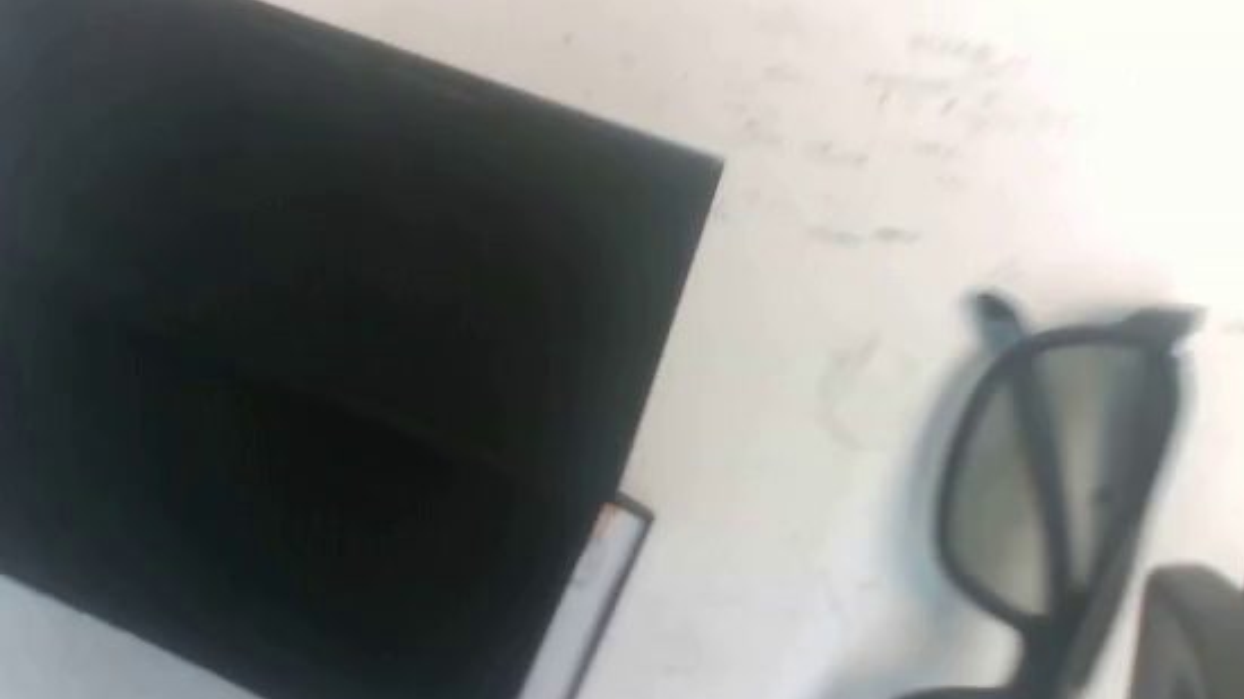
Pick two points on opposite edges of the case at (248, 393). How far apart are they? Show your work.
True span ≈ 13.0 cm
Edges: (163, 648), (367, 41)
Span in the image = sqrt((367 - 163)^2 + (648 - 41)^2) = 640 px
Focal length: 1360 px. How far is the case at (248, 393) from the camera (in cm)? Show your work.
Distance from the camera = focal length * true span / span in the image = 1360 * 13.0 / 640 = 27.6 cm
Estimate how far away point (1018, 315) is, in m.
0.298
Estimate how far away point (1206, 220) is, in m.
0.294
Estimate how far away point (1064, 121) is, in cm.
30.3
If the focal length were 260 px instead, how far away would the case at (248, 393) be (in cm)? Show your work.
Distance from the camera = focal length * true span / span in the image = 260 * 13.0 / 640 = 5.3 cm
